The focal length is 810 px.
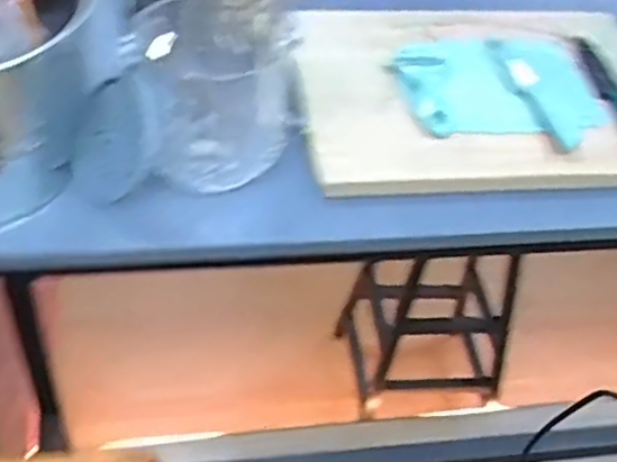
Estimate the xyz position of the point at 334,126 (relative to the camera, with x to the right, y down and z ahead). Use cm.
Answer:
(2.2, -9.0, 70.9)

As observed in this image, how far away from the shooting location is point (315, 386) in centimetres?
183.3

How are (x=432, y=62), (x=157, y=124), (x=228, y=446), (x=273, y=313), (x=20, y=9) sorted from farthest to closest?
(x=273, y=313) → (x=228, y=446) → (x=432, y=62) → (x=20, y=9) → (x=157, y=124)

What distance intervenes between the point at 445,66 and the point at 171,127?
284 mm

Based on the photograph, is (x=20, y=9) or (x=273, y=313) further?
(x=273, y=313)

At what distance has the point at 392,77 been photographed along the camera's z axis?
2.502 ft

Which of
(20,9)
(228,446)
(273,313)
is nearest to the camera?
(20,9)

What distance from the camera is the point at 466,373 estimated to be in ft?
5.463

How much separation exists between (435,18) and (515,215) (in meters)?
0.287

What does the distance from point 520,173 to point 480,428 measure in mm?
1039

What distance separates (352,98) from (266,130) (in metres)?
0.096

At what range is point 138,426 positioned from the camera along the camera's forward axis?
175.5 cm

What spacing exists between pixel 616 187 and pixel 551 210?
0.075 metres

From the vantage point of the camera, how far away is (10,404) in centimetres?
121.9

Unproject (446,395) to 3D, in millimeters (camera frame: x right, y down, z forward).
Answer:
(281, 335, 1626)

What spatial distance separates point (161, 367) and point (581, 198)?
4.159ft

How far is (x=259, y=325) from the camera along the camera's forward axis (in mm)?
1813

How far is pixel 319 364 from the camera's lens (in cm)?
183.4

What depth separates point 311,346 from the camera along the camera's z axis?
1.832 m

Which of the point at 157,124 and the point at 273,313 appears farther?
the point at 273,313

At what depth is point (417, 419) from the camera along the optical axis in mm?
1608

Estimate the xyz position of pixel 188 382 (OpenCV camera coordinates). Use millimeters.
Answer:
(-269, 340, 1788)

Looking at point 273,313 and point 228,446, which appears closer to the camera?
point 228,446
